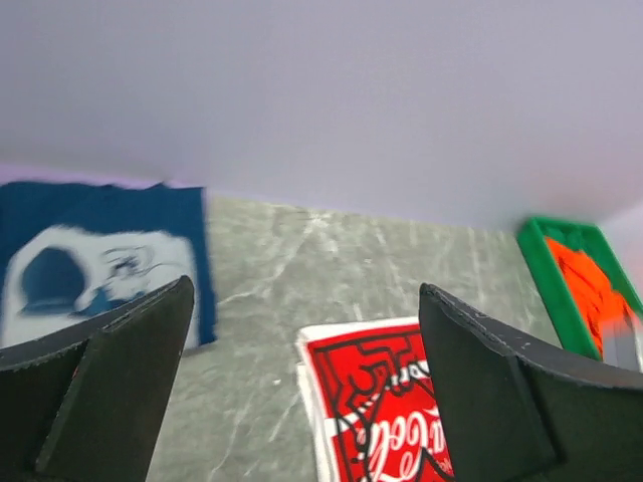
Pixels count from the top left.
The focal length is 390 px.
The nearer to the camera, of the spot at pixel (457, 463) and the spot at pixel (602, 148), is the spot at pixel (457, 463).
The nearer to the camera, of the spot at pixel (278, 203) and the spot at pixel (203, 392), is the spot at pixel (203, 392).
The nearer to the camera, of the spot at pixel (151, 310) and the spot at pixel (616, 80), is the spot at pixel (151, 310).
The camera sees the spot at pixel (68, 134) at a depth of 44.1 cm.
